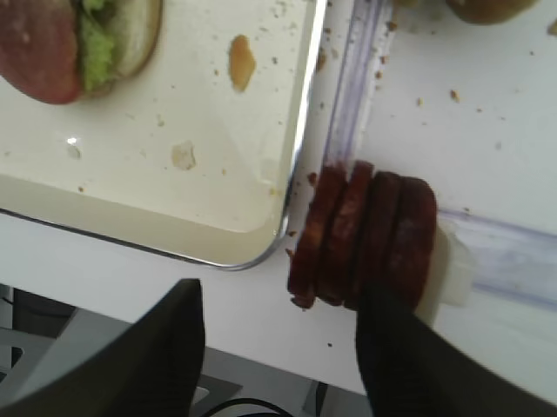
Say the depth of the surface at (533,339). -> 0.200 meters
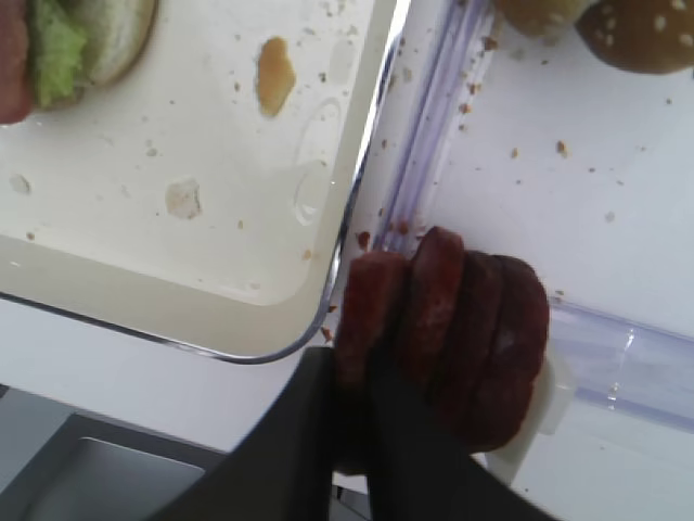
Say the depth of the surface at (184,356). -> 0.208 meters
